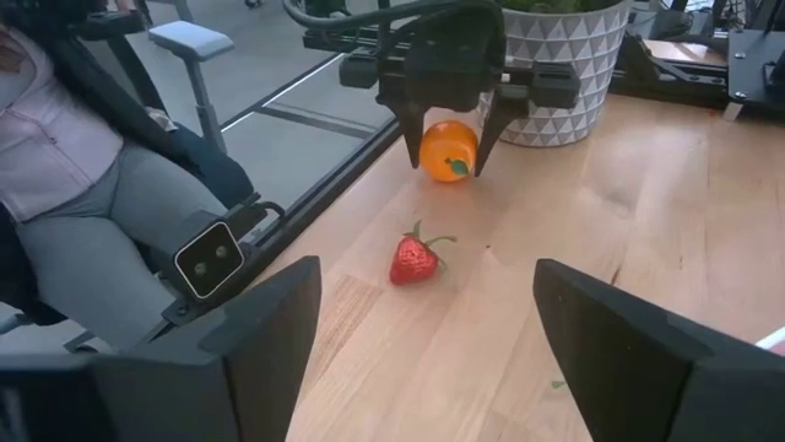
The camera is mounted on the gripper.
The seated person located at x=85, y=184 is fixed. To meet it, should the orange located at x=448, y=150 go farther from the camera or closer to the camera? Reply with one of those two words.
farther
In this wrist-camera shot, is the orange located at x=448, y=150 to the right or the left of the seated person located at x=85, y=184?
right
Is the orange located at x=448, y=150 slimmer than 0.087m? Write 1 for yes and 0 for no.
1
